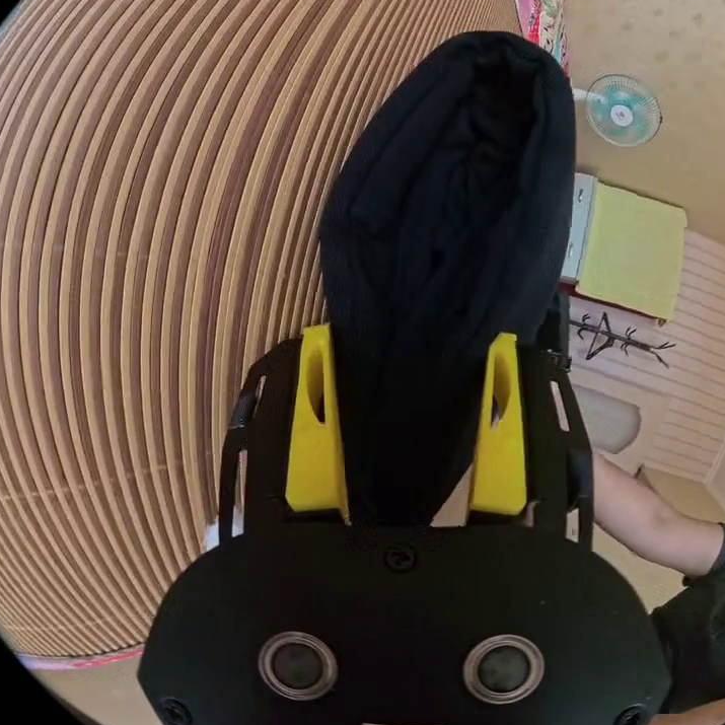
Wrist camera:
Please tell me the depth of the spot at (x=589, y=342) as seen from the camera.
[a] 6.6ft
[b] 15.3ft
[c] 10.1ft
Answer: a
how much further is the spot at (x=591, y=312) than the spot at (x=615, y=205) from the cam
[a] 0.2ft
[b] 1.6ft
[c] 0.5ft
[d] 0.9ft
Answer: b
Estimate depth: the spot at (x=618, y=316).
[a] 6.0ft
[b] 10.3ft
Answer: a
